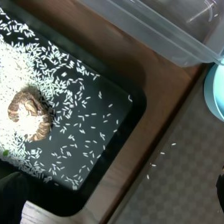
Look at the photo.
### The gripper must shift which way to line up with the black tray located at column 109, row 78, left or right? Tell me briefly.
From what I can see, left.

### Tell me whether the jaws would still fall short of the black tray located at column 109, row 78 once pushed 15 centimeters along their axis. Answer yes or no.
Yes

